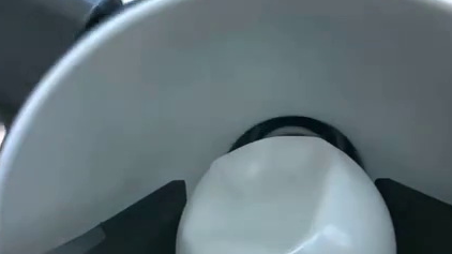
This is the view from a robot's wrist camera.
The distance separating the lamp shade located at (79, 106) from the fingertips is 65mm.
